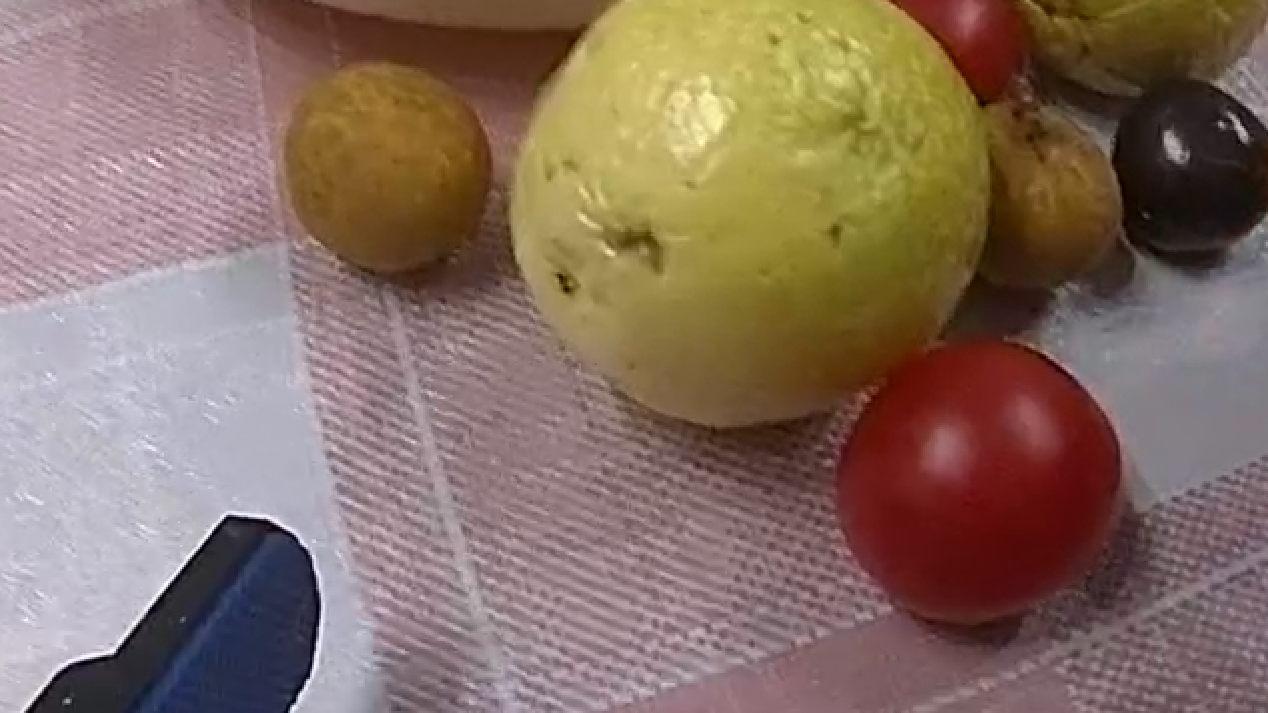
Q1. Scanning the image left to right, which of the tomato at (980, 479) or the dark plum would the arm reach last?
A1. The dark plum

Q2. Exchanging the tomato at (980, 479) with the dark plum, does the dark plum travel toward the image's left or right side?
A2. Left

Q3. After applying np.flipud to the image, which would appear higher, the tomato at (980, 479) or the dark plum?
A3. The tomato

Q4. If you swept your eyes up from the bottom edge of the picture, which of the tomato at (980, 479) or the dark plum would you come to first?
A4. The tomato

